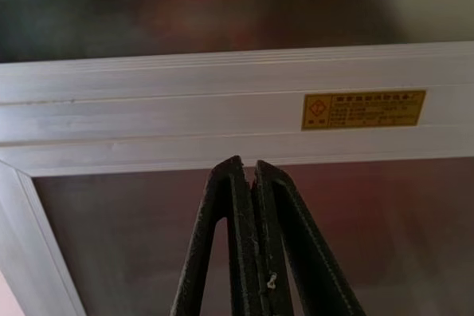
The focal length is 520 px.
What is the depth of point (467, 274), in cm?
53.5
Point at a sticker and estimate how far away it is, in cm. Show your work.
Position in the image: (367, 108)
Opposite edges: (303, 112), (421, 107)
Size in pixels = sqrt((421 - 303)^2 + (112 - 107)^2) = 118 px
Real size ≈ 8.9 cm
Distance from the camera = focal length * real size / size in pixels = 520 * 8.9 / 118 = 39.2 cm
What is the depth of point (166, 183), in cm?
44.9
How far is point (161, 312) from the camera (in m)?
0.60
